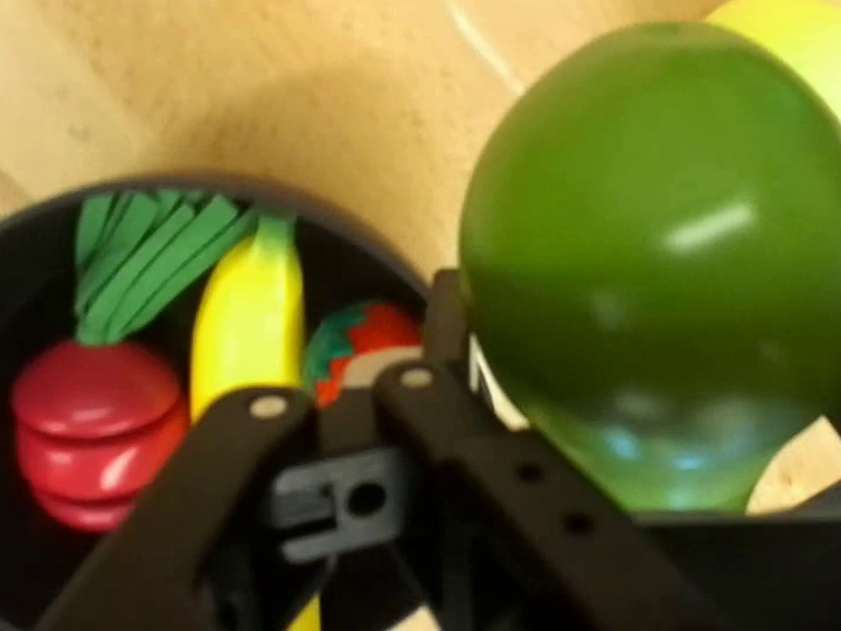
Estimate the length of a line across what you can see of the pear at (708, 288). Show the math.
Physical size ~ 7.4 cm
Opposite edges: (509, 112), (836, 401)
Size in the image = sqrt((836 - 509)**2 + (401 - 112)**2) = 436 px
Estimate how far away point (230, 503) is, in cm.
9.6
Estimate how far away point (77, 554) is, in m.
0.29
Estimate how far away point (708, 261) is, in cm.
13.0
